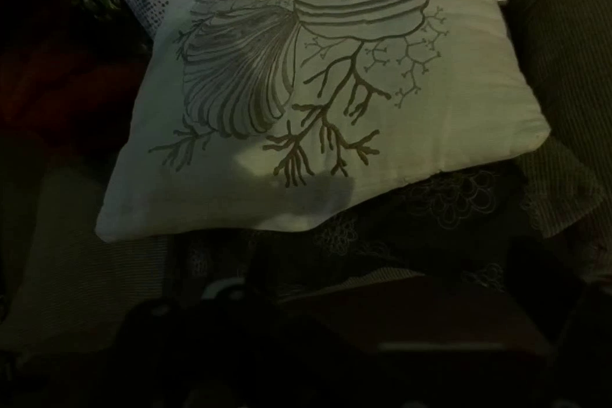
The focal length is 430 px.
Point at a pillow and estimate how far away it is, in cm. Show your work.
Pixel: (336, 92)
Opposite edges: (133, 115), (532, 95)
Span in pixels = sqrt((532 - 133)^2 + (115 - 95)^2) = 400 px
Physical span: about 36.3 cm
Distance from the camera = focal length * physical span / span in pixels = 430 * 36.3 / 400 = 39.0 cm
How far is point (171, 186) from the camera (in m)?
0.385
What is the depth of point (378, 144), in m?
0.336
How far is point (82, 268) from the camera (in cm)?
79.6
